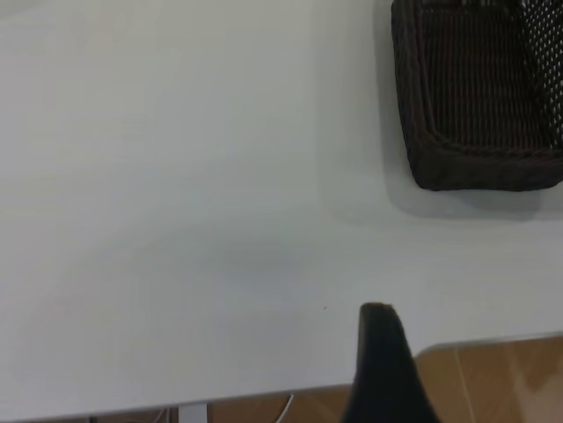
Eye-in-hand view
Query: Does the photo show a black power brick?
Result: no
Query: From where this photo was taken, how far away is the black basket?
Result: 0.557 m
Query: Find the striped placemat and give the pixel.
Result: no striped placemat in this image
